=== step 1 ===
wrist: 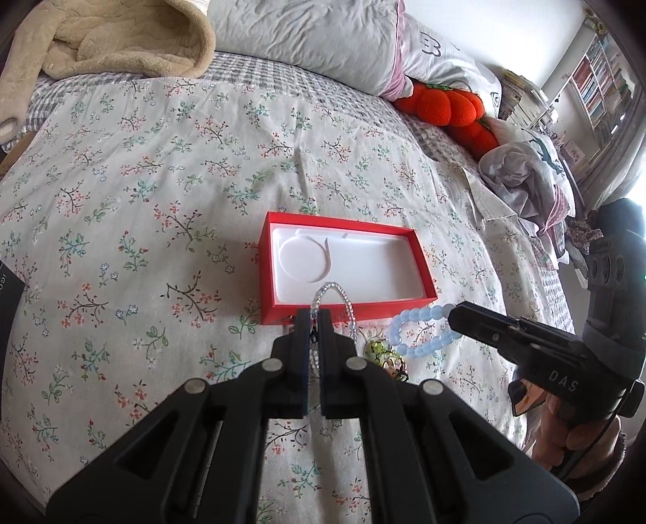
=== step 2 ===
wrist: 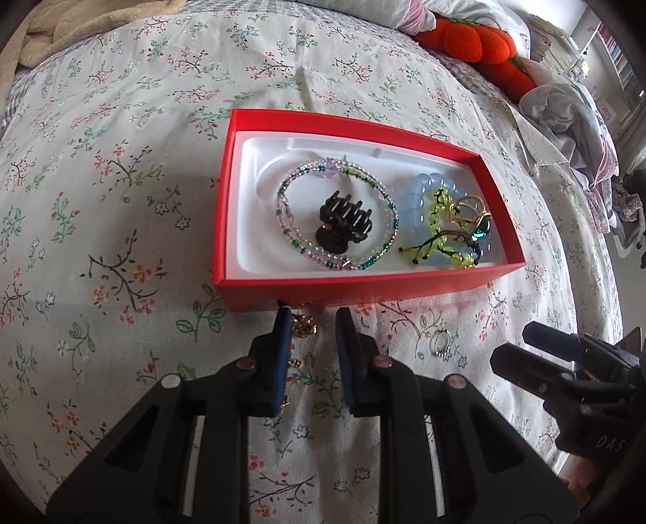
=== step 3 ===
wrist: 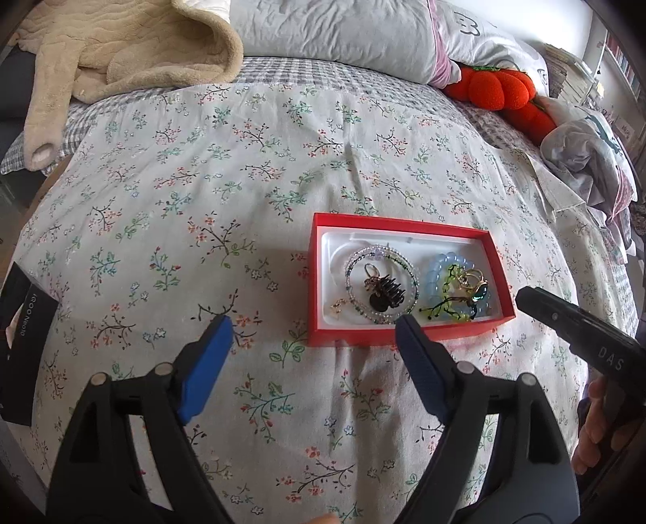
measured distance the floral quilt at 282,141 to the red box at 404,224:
9in
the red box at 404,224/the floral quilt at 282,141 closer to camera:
the red box
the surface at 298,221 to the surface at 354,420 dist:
7in
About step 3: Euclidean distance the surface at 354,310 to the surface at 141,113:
19in
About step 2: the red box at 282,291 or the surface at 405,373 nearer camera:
the surface at 405,373
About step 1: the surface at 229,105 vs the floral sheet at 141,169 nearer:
the floral sheet at 141,169
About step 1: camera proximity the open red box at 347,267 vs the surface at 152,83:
the open red box at 347,267
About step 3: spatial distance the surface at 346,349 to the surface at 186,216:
8in
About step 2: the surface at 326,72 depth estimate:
10in
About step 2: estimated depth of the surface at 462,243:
5in
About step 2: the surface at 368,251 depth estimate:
5in
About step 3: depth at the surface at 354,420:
7in
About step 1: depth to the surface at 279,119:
15in
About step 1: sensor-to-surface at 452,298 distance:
13in
